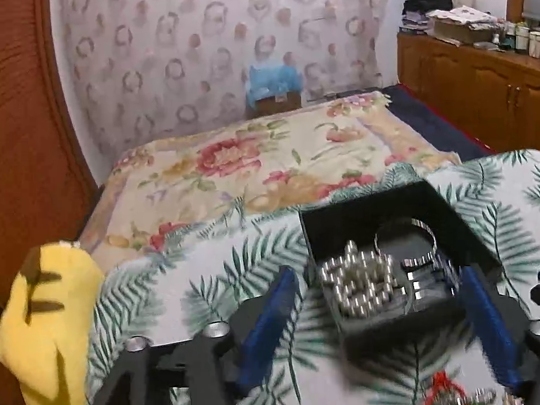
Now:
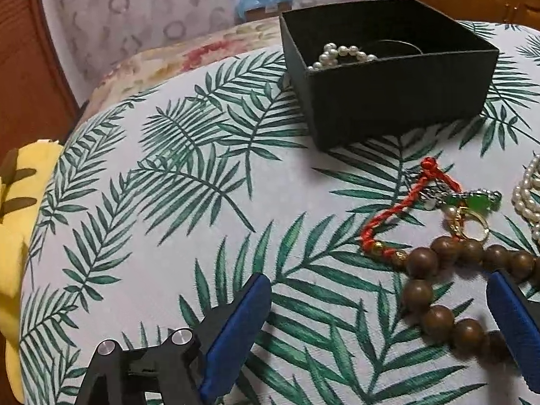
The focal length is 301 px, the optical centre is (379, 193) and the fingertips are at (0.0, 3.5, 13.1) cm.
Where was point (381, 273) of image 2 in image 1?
out of view
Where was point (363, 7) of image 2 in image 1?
[378, 196]
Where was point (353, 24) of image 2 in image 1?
[370, 212]
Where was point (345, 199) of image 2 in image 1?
out of view
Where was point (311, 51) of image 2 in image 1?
[331, 242]
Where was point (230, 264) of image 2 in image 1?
out of view
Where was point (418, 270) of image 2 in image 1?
out of view
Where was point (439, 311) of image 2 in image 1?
out of view
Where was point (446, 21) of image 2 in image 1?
[452, 215]
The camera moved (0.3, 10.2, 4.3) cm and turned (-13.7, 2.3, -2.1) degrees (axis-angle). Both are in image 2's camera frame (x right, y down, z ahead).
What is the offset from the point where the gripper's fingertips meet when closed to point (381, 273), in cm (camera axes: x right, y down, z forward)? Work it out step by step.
In image 1: out of view, so can't triangulate
Estimated depth ≈ 13.6 cm
Right of the camera = (x − centre x) × depth ÷ focal length = (381 − 379) × 13.6 ÷ 301 = 0.1 cm
Down from the camera = (y − centre y) × depth ÷ focal length = (273 − 193) × 13.6 ÷ 301 = 3.6 cm
From the fingertips = (right, down, depth) − fingertips = (0.1, 3.6, 13.6) − (0.0, 3.5, 13.1) = (0.1, 0.1, 0.5) cm
Would the fingertips close on that exact spot? yes
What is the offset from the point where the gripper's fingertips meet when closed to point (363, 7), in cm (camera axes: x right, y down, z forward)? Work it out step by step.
In image 1: (378, 196)
Lens distortion: too large to triangulate
Estimated depth ≈ 23.2 cm
Right of the camera ≈ -1.5 cm
Down from the camera ≈ -16.6 cm
From the fingertips = (right, down, depth) − fingertips = (-1.5, -16.6, 23.2) − (0.0, 3.5, 13.1) = (-1.5, -20.1, 10.1) cm
Would the fingertips close on that exact spot? no
